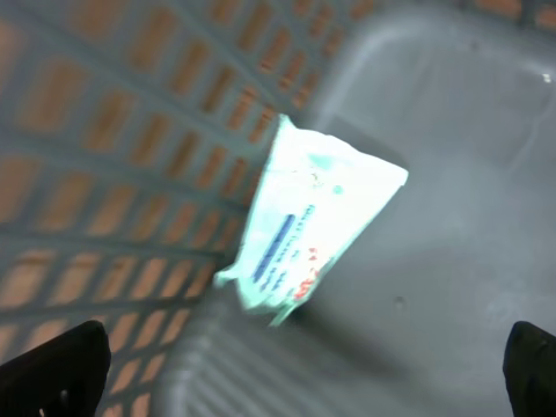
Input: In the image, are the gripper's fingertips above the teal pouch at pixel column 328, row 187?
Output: No
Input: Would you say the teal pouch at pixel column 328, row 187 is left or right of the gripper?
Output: Right
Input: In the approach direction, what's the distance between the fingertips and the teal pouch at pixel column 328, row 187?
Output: 5.6 in
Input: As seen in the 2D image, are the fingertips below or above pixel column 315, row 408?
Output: Above
